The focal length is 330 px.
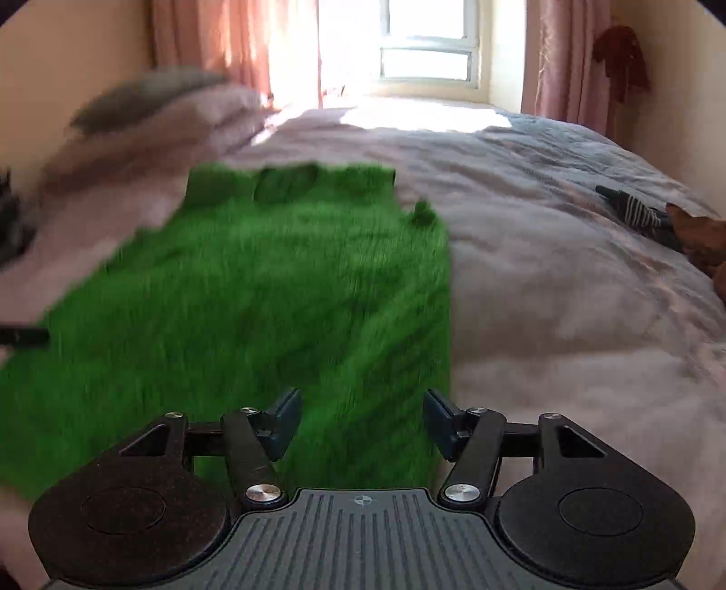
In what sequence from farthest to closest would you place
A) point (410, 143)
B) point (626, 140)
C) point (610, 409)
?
point (626, 140), point (410, 143), point (610, 409)

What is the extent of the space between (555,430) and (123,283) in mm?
349

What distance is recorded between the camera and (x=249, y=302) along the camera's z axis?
23.7cm

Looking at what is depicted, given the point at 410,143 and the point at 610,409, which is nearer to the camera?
the point at 610,409

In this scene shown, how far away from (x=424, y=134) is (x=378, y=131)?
5.30 inches

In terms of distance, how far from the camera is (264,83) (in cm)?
150.3

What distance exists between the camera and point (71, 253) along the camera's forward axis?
1.523ft

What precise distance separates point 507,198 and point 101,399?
533 mm

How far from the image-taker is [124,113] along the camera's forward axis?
64.7 cm

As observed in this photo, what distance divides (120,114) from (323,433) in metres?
1.022

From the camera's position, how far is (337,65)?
192.0cm

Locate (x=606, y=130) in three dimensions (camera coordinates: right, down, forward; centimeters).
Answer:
(143.5, -107.8, 136.2)

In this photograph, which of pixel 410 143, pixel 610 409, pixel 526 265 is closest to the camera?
pixel 610 409

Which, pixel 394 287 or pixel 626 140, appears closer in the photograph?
pixel 394 287

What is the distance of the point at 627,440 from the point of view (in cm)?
14.5

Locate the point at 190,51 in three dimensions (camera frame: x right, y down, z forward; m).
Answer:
(-0.981, -1.546, 1.354)

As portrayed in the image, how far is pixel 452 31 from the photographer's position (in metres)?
1.815

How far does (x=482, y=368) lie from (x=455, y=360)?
1.9 centimetres

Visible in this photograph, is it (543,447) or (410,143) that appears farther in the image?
(410,143)

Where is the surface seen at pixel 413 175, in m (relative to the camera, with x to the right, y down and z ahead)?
(0.090, -0.234, 0.525)

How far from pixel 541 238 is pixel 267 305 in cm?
27.5

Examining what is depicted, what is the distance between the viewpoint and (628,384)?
0.594ft

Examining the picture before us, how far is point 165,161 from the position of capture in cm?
68.0
